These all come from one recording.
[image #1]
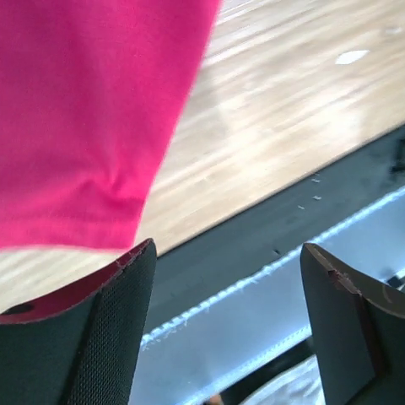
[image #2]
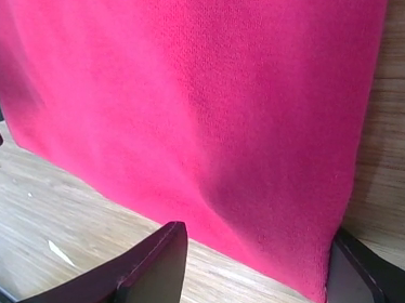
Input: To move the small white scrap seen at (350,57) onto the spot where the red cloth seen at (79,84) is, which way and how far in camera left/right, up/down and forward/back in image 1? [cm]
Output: 13.1 centimetres left, 3.9 centimetres down and 6.3 centimetres back.
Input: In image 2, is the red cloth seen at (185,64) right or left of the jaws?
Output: Left.
